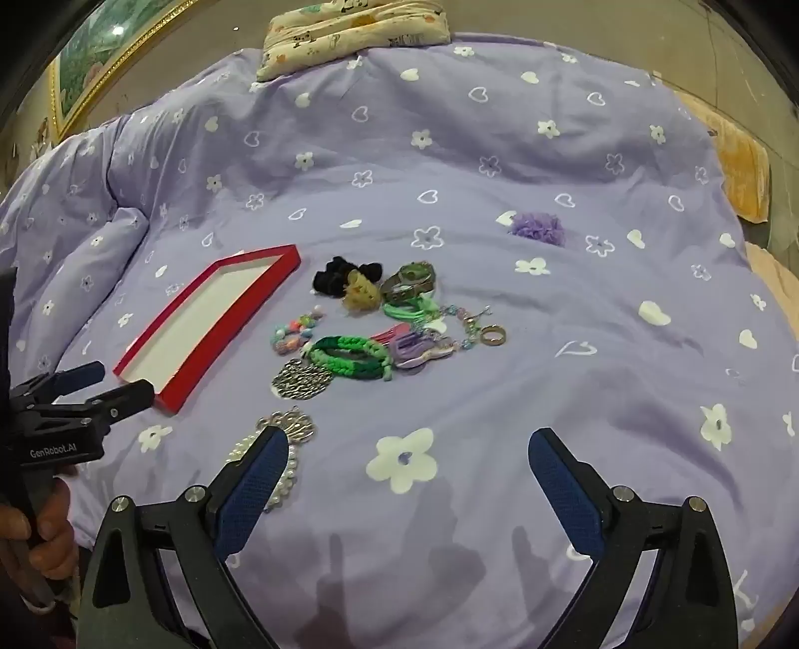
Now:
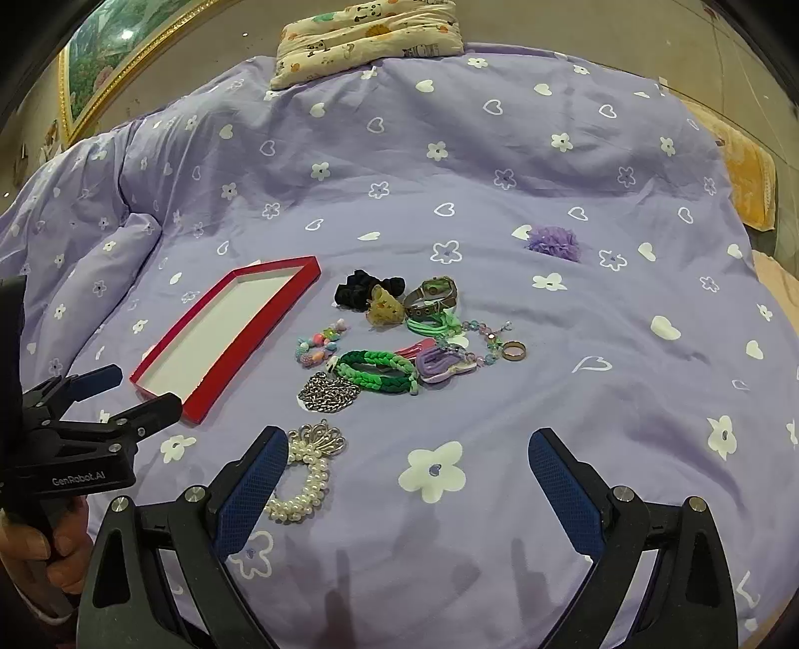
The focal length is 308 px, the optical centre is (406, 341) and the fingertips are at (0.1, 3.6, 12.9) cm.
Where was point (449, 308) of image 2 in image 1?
[426, 293]
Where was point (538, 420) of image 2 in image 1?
[519, 407]
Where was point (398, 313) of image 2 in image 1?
[375, 299]
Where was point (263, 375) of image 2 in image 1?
[239, 364]
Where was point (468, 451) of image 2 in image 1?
[440, 439]
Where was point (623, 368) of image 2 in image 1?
[609, 354]
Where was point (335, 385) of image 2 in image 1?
[309, 372]
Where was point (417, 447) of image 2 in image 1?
[387, 434]
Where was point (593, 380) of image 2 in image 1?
[577, 366]
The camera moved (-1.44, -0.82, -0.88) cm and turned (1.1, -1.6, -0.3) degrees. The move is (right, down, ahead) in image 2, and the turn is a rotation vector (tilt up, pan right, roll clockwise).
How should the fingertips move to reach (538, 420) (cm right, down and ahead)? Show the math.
In image 1: (519, 407)
Lens distortion: too large to triangulate
Estimated depth ≈ 19.8 cm
Right of the camera ≈ 9.3 cm
Down from the camera ≈ 5.5 cm
Offset = (right, down, depth) - fingertips = (9.3, 5.5, 19.8) - (0.1, 3.6, 12.9) = (9.2, 1.9, 6.9) cm
If I closed now, would that point be between the fingertips? no
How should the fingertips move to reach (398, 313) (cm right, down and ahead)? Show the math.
In image 1: (375, 299)
Lens distortion: small
Corrected for the turn = (375, 299) rotated by (-1.1, 1.6, 0.3) degrees = (384, 305)
Disparity in x = 384 - 398 = -14 px
Pixels from centre = 384 - 406 = -22 px
Depth = (focal length × move right - pixels from centre × move ahead) / disparity = (308 × (-1.44) - (-22) × (-0.88)) / (-14) = (-443.52 - 19.36) / (-14) = -462.88 / (-14) = 33.1 cm
Right of the camera = (x - centre x) × depth / focal length = (398 - 406) × 33.1 / 308 = -0.9 cm
Down from the camera = (y - centre y) × depth / focal length = (313 - 341) × 33.1 / 308 = -3.0 cm
Offset = (right, down, depth) - fingertips = (-0.9, -3.0, 33.1) - (0.1, 3.6, 12.9) = (-1.0, -6.6, 20.2) cm
If I closed now, would that point be between the fingertips? no
